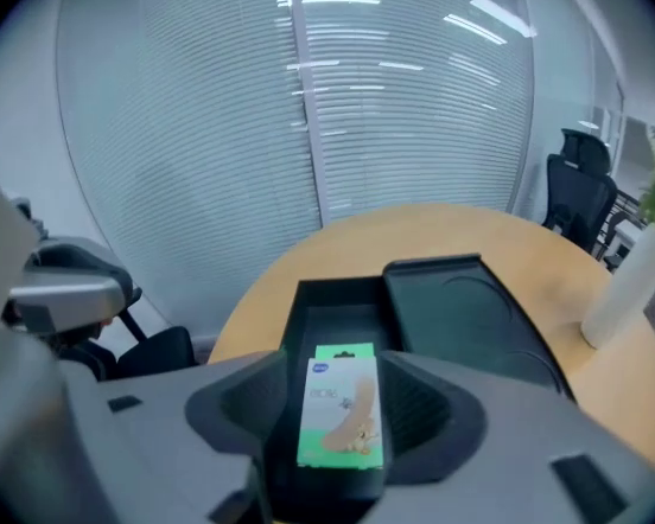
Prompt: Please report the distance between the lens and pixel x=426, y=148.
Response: The distance from the camera to pixel x=426, y=148 is 22.8 inches.

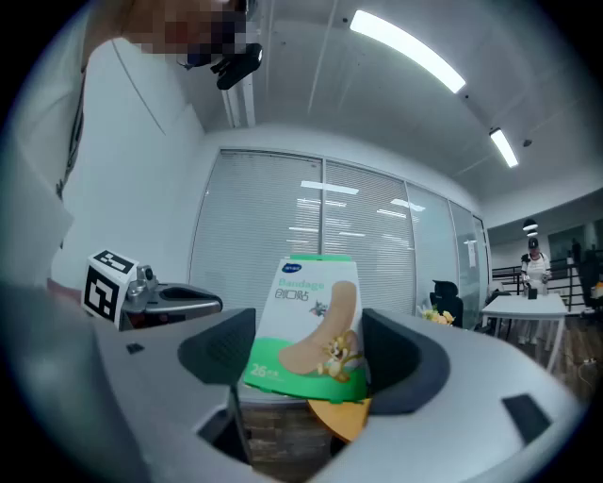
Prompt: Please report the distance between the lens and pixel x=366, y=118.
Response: The distance from the camera to pixel x=366, y=118 is 66.6 inches.

